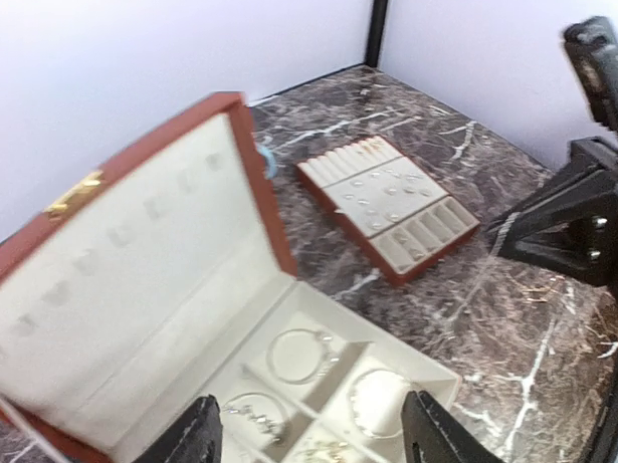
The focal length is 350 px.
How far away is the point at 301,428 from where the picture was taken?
0.274 metres

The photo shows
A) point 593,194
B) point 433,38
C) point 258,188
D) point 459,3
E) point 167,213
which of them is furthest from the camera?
point 433,38

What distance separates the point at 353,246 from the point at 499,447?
279 mm

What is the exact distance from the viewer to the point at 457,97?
691 mm

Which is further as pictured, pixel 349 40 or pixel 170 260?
pixel 349 40

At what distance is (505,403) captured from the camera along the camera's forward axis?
0.284m

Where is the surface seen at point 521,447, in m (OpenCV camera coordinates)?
(0.213, 0.216, 0.253)

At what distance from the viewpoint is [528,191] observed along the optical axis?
0.491 m

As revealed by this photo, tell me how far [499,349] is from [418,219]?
185mm

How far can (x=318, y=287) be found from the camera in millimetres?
367

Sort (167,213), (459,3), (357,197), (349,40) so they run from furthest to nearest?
(349,40), (459,3), (357,197), (167,213)

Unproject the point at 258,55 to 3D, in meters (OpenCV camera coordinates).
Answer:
(-0.092, -0.322, 0.573)

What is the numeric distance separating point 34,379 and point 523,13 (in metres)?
0.816

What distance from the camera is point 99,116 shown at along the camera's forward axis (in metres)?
0.426

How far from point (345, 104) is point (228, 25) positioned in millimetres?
256

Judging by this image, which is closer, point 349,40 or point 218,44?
point 218,44

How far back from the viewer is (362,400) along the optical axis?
289 millimetres

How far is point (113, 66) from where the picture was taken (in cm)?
39.6

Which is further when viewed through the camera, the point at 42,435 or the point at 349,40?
the point at 349,40

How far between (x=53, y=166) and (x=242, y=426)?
0.442m

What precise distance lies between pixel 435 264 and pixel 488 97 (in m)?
0.466

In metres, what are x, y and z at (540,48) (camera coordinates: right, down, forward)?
(0.438, -0.343, 0.485)

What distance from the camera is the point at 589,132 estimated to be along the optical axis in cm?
48.9
